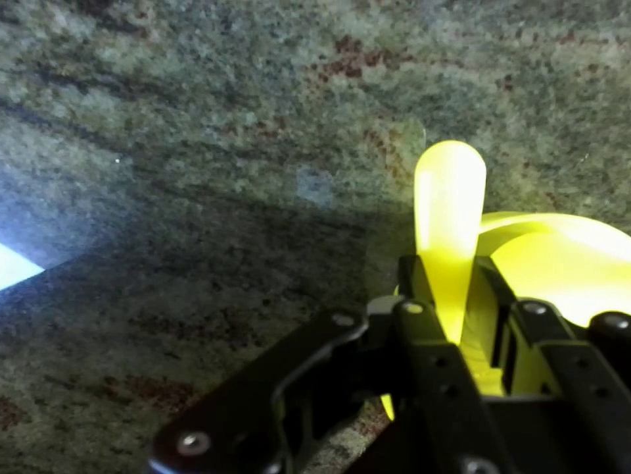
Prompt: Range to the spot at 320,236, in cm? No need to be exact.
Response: About 22 centimeters.

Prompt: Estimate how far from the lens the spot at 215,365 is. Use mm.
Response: About 244 millimeters.

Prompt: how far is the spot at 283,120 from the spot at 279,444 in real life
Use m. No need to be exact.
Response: About 0.15 meters.

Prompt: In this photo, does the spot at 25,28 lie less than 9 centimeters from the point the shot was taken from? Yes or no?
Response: No.

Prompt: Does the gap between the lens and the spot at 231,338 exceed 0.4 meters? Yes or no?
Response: No.

